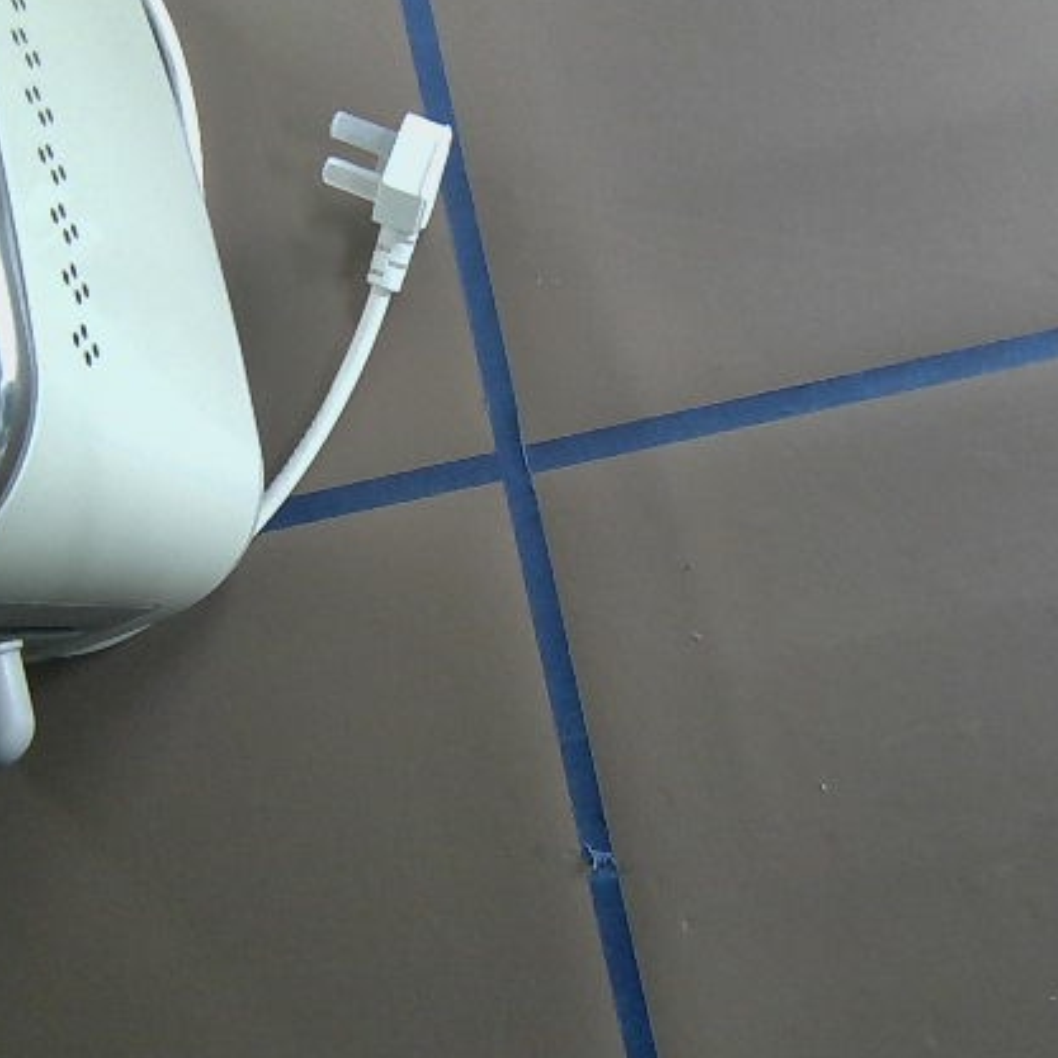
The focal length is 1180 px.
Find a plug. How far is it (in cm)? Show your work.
Position in the image: (409, 156)
Opposite edges: (329, 184), (432, 211)
Span in pixels = sqrt((432 - 329)**2 + (211 - 184)**2) = 106 px
True span ~ 3.4 cm
Distance = focal length * true span / span in pixels = 1180 * 3.4 / 106 = 37.8 cm
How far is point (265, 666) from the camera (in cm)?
39.2
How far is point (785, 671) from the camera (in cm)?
38.8
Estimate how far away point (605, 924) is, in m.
0.38
